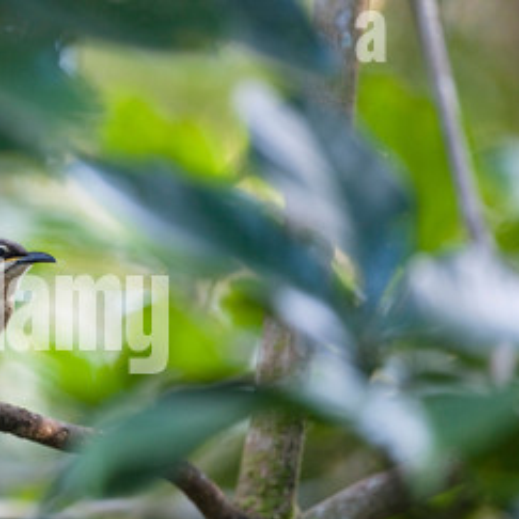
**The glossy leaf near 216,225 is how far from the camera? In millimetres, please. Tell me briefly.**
I'd say 975 millimetres.

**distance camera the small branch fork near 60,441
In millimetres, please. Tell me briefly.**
957 millimetres.

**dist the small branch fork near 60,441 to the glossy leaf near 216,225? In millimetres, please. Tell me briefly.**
My estimate is 155 millimetres.

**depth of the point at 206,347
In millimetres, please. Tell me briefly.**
About 1142 millimetres.

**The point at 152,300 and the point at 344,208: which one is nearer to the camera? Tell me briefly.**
Going with the point at 344,208.

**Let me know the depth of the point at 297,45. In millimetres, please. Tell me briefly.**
997 millimetres from the camera.

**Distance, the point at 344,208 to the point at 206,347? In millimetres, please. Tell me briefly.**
Best guess: 170 millimetres.

